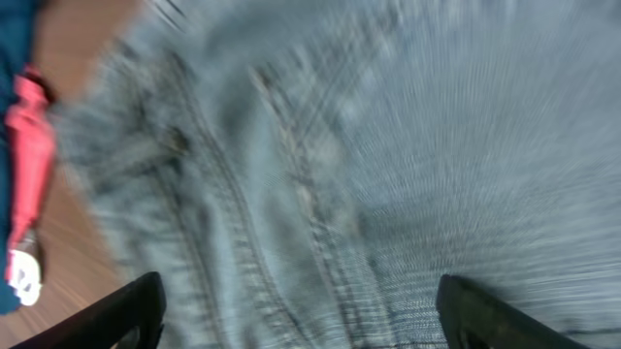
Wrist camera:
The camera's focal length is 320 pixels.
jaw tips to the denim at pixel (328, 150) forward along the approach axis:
85 millimetres
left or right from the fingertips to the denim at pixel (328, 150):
right
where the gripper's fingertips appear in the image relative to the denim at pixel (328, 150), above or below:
below
